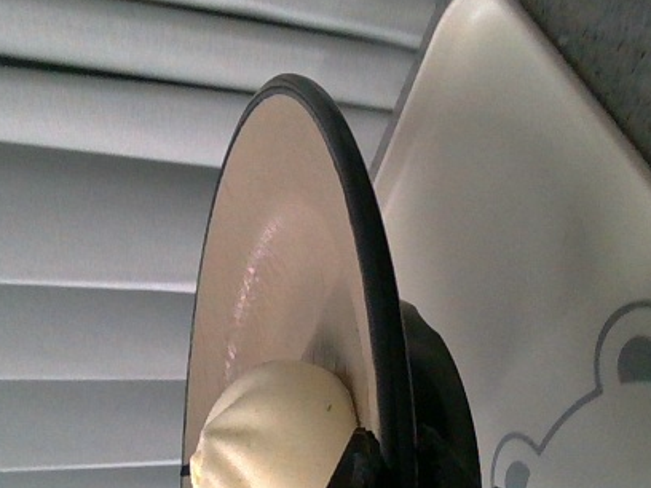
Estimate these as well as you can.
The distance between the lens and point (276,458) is 140 millimeters.
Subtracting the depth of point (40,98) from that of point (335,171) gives -212 millimeters.
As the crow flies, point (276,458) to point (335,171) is 69 millimeters.
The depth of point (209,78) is 337 millimeters.
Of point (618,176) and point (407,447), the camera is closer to point (407,447).
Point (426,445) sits 87 millimeters from the camera.
